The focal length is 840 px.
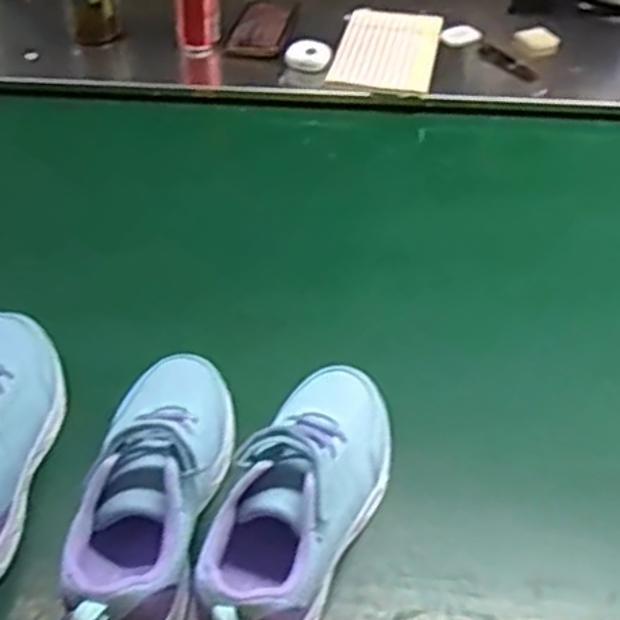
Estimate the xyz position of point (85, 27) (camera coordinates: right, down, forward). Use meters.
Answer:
(-0.291, -0.366, 1.079)

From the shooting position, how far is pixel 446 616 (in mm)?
562

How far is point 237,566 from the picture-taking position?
1.846 ft

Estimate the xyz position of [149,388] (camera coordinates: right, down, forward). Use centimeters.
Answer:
(-12.3, 6.0, 63.9)

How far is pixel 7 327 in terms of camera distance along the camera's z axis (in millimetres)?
685

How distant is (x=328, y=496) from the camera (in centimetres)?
54.4

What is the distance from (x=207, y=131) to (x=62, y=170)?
193mm

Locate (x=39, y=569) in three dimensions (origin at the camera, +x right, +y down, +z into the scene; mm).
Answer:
(-189, 181, 576)

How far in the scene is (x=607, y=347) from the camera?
2.708 ft

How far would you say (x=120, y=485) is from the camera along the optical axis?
55.8 cm

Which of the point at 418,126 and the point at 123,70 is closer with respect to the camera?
the point at 418,126

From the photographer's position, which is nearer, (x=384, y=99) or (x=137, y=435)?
(x=137, y=435)

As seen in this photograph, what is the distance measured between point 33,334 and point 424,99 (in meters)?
0.571

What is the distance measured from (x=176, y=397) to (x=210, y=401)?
1.10 inches

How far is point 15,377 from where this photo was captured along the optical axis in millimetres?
637

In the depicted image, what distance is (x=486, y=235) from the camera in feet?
2.931

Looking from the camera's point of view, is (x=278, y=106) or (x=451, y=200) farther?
(x=278, y=106)

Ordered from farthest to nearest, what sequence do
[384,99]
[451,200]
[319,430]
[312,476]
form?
[384,99], [451,200], [319,430], [312,476]

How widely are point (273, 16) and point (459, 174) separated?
1.219 ft

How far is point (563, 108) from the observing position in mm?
1060

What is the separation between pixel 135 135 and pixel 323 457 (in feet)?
2.131

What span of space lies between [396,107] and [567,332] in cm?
37.1

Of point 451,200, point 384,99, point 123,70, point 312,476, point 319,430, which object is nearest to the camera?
point 312,476
